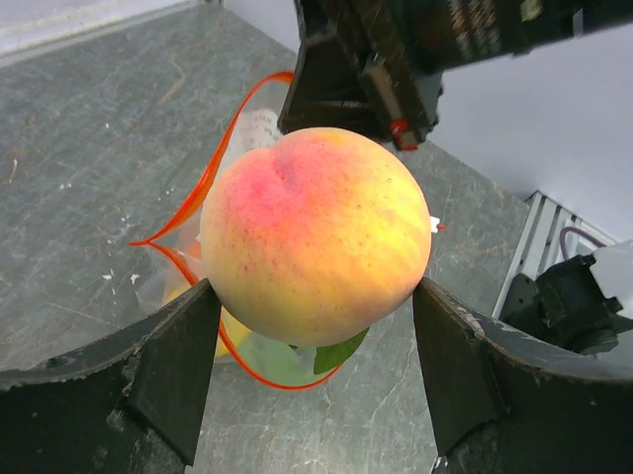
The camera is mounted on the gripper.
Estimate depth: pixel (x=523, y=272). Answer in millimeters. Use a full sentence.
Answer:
Pixel (x=523, y=272) is at a depth of 558 mm.
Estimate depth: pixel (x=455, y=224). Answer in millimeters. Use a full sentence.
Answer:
Pixel (x=455, y=224) is at a depth of 572 mm.
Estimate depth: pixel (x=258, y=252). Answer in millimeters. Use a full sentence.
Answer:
Pixel (x=258, y=252) is at a depth of 111 mm.
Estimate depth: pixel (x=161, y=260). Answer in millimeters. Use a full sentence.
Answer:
Pixel (x=161, y=260) is at a depth of 411 mm.
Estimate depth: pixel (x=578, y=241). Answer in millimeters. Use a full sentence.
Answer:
Pixel (x=578, y=241) is at a depth of 632 mm.
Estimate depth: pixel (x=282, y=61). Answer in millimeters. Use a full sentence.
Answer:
Pixel (x=282, y=61) is at a depth of 684 mm.
